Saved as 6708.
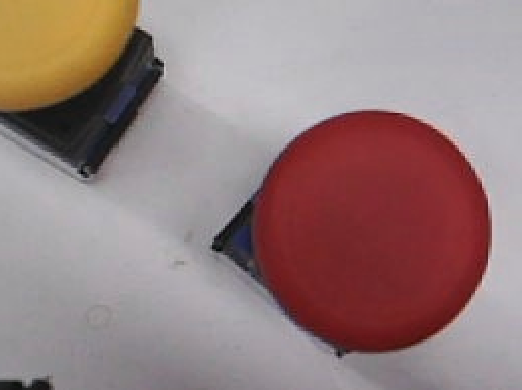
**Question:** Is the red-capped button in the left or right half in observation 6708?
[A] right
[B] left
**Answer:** A

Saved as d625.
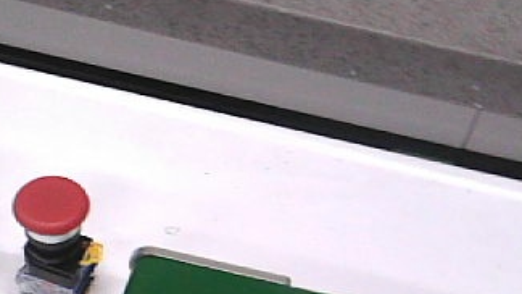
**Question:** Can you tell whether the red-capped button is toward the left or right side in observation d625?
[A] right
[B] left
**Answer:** B

